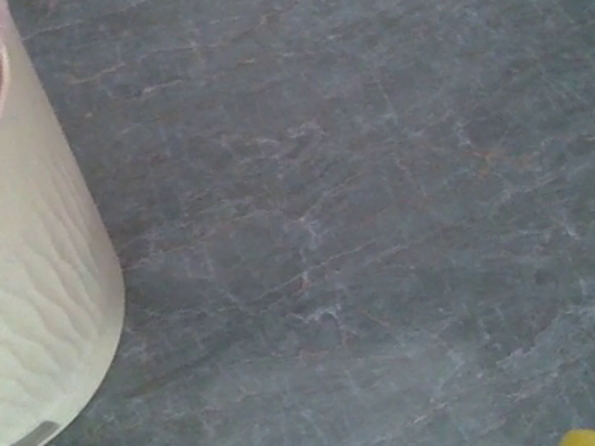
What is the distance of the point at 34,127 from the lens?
10.01 inches

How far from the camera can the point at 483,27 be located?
55.6 centimetres

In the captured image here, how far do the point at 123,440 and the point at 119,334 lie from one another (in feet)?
0.230

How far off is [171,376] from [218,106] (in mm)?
227

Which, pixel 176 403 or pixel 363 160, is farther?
pixel 363 160

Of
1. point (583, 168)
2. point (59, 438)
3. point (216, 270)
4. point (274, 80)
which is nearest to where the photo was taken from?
point (59, 438)

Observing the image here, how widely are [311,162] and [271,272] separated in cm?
9.8

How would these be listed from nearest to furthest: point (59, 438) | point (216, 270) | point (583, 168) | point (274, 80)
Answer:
1. point (59, 438)
2. point (216, 270)
3. point (583, 168)
4. point (274, 80)

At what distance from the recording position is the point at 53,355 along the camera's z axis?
0.320 m

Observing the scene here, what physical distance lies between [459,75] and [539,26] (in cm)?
9.1

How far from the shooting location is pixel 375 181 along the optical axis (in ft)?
1.591

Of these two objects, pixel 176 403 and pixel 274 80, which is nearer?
pixel 176 403

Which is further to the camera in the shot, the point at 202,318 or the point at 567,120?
the point at 567,120

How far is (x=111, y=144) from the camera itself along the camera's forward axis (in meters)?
0.502

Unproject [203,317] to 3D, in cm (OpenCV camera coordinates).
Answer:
(-6.6, 6.6, 43.4)

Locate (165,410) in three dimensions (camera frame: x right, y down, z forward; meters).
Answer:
(-0.087, 0.123, 0.405)

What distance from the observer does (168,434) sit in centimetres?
39.8

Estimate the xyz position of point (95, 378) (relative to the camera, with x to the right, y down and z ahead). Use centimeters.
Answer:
(-13.1, 10.1, 39.5)

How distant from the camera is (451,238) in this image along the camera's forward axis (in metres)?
0.463

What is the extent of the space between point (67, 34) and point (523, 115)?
40.3 centimetres

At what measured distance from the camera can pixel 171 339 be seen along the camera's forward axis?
427mm

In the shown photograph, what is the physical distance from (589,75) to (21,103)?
459mm

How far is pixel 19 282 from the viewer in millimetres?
257
